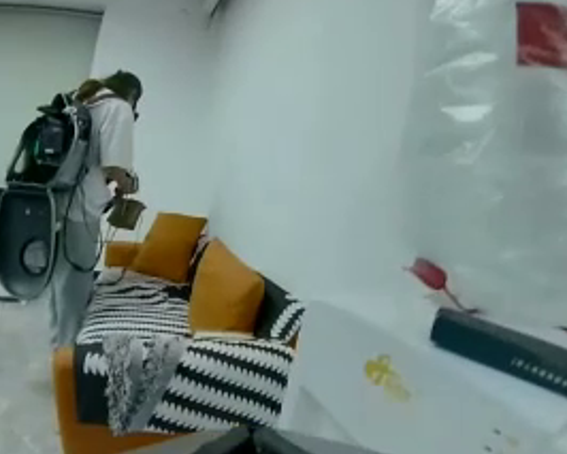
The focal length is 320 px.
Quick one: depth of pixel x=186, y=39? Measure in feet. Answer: around 8.8 feet
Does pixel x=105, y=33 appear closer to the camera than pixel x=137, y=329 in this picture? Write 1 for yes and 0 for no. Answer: 0
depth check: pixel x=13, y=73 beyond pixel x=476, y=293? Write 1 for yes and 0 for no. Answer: 1
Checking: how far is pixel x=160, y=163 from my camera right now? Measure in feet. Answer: around 8.9 feet
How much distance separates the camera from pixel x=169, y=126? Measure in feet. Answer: around 8.9 feet
